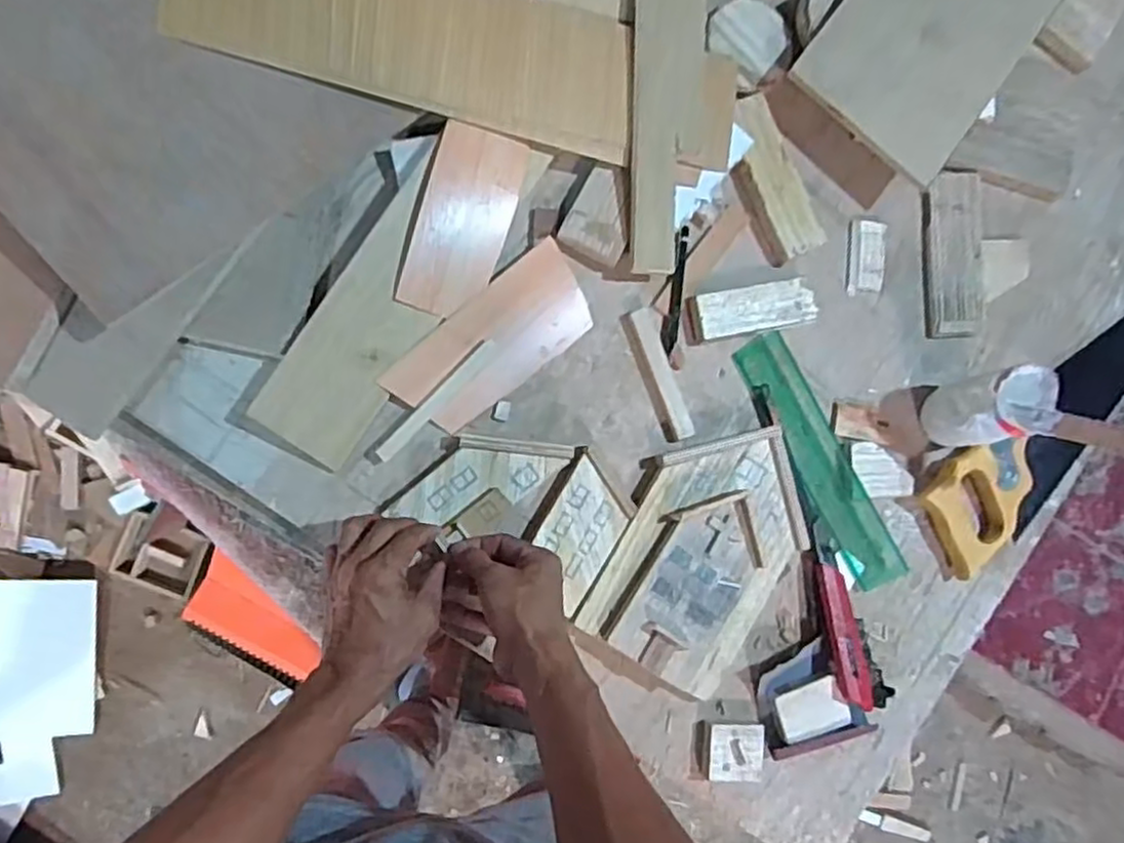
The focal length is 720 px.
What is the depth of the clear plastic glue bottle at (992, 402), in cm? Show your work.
Edges: (920, 419), (1059, 396)
Actual size: about 12.6 cm
Size in pixels = sqrt((1059 - 920)^2 + (419 - 396)^2) = 141 px
Distance from the camera = focal length * actual size / size in pixels = 720 * 12.6 / 141 = 64.3 cm
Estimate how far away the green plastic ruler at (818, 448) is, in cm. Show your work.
Edges: (750, 340), (878, 587)
Actual size: about 25.8 cm
Size in pixels = sqrt((878 - 750)^2 + (587 - 340)^2) = 278 px
Distance from the camera = focal length * actual size / size in pixels = 720 * 25.8 / 278 = 66.8 cm
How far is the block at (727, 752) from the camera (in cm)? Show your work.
Edges: (696, 752), (767, 752)
Actual size: about 6.4 cm
Size in pixels = 767 - 696 = 71 px
Distance from the camera = focal length * actual size / size in pixels = 720 * 6.4 / 71 = 64.9 cm
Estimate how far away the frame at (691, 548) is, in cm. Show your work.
Edges: (774, 427), (631, 662)
Actual size: about 24.2 cm
Size in pixels = sqrt((774 - 631)^2 + (662 - 427)^2) = 275 px
Distance from the camera = focal length * actual size / size in pixels = 720 * 24.2 / 275 = 63.4 cm
